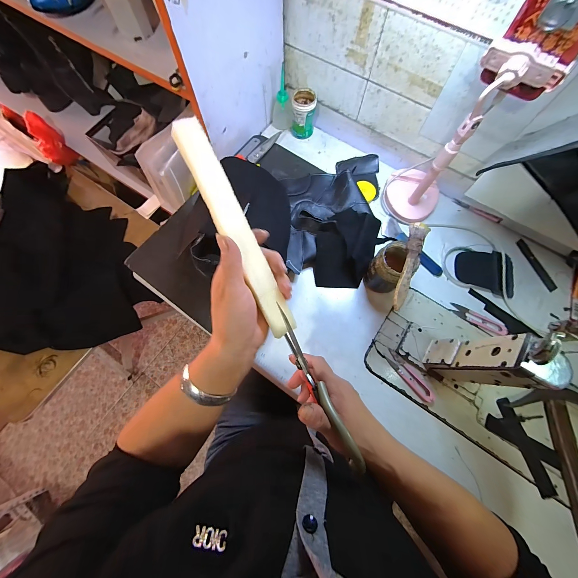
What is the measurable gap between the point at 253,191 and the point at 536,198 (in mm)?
521

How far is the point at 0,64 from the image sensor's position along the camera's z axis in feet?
2.46

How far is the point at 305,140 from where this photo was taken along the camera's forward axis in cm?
58.1

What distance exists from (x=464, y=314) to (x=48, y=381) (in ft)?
3.22

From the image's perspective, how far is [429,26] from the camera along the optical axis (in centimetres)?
36.6

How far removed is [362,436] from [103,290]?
769 millimetres

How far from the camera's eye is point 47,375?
0.64 m

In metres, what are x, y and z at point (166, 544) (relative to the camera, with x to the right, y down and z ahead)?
(-0.087, 0.182, 0.174)

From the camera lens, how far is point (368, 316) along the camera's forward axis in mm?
448

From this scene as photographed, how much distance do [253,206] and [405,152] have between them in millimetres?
358

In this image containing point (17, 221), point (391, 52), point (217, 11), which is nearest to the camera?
point (217, 11)

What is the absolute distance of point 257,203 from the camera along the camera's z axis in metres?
0.44

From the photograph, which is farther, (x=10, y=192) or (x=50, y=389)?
(x=10, y=192)

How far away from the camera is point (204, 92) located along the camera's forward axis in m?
0.41

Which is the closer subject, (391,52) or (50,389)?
(391,52)

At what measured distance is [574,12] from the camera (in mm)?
238

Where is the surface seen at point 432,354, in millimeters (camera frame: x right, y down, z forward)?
(235, 108, 401)

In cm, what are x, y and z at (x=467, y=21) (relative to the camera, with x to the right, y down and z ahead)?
(24.7, -37.0, 33.8)

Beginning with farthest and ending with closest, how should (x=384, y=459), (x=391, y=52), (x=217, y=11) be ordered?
(x=391, y=52)
(x=217, y=11)
(x=384, y=459)

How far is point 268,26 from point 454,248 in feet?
1.76

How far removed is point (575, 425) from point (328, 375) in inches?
17.07

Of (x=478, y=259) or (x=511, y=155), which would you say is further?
(x=478, y=259)

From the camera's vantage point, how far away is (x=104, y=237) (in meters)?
0.74
